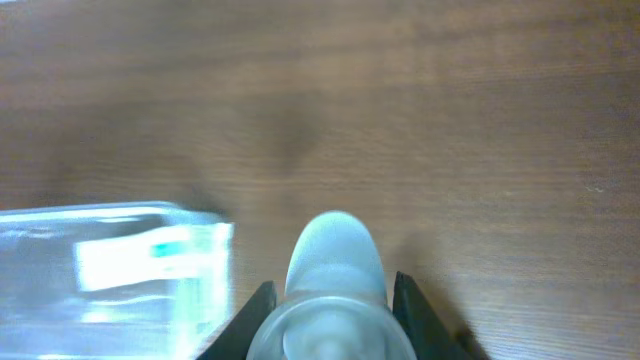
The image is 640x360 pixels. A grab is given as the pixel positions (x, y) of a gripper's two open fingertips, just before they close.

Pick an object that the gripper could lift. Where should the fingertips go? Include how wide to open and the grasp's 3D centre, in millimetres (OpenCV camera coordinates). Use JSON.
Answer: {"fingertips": [[149, 287], [163, 216]], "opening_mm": 75, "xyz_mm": [-170, 77, 341]}

